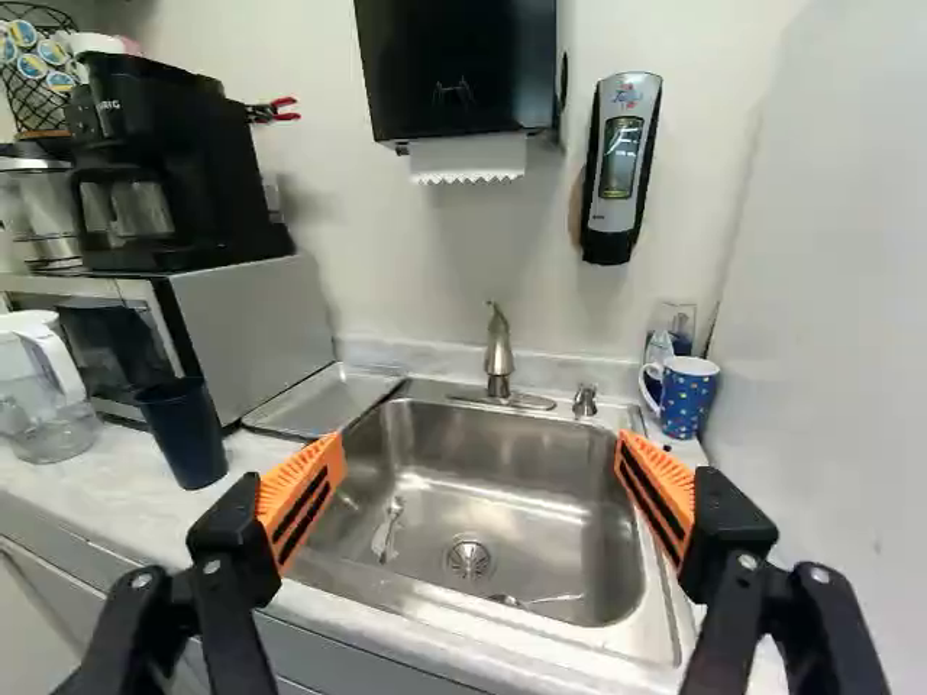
If I want a cropped picture showing the faucet without the blue spotted mug, should I cut from the left or right side?
Right

If two balls were rolled at equal speed straight from the camera, one to the faucet and one to the dark tumbler, which object would be hit first, the dark tumbler or the faucet?
The dark tumbler

If the dark tumbler were stacked directly on top of the blue spotted mug, which way would the dark tumbler have to shift sideways in the image: right or left?
Right

Would pulling the dark tumbler toward the faucet mean dragging it to the right in the image?
Yes

In a nearest-first ordering of the faucet and the dark tumbler by distance from the camera, would placing the dark tumbler second be correct or wrong?
Wrong

